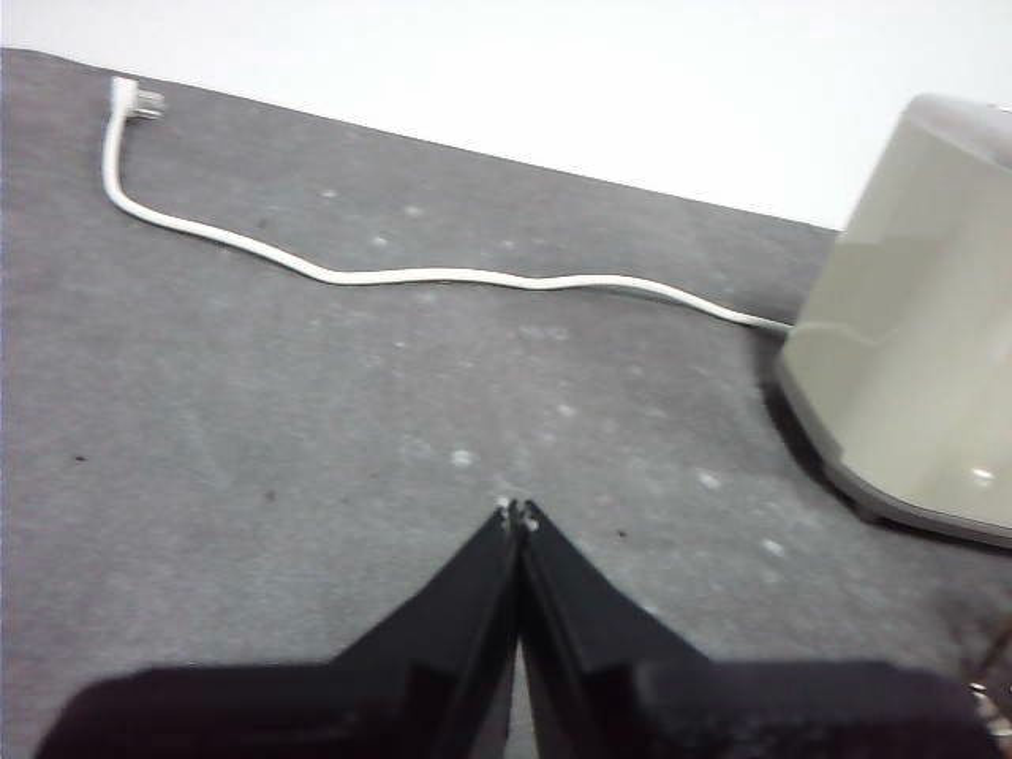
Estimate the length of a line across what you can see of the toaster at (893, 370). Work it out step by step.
True span ≈ 19.1 cm
Edge pixels: (893, 132), (893, 521)
Span in pixels = 521 - 132 = 389 px
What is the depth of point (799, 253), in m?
0.70
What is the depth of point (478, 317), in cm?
44.2
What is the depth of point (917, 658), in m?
0.29
